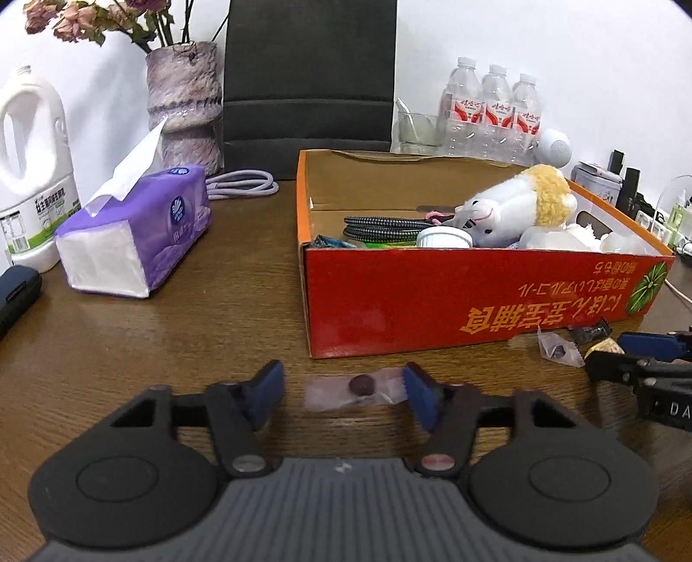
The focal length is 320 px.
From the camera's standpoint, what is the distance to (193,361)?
175 mm

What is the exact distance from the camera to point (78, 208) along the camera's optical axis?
11.46 inches

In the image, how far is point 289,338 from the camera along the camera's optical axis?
19.4cm

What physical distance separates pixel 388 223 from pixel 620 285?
19.8cm

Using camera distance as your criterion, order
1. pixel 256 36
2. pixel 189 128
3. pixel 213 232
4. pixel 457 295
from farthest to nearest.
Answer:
pixel 189 128
pixel 256 36
pixel 213 232
pixel 457 295

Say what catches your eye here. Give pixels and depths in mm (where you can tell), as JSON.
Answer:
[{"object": "red box", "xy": [433, 303], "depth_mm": 161}, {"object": "clear sachet", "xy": [352, 388]}]

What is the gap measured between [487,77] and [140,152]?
0.563 m

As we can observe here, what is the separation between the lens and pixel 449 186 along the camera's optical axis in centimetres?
35.8

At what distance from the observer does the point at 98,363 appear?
0.536 ft

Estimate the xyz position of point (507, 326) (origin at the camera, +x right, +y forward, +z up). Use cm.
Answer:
(10.1, 18.2, -2.3)

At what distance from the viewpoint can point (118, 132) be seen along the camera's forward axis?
1.675 feet

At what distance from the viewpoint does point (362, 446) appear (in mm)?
137

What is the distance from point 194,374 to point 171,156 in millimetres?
444

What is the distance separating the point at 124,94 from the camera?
465mm

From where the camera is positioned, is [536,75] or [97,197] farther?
[536,75]

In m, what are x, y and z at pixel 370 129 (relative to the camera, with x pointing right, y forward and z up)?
(0.038, 0.437, 0.237)

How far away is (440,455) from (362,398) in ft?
0.311

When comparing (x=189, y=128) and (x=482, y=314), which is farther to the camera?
(x=189, y=128)
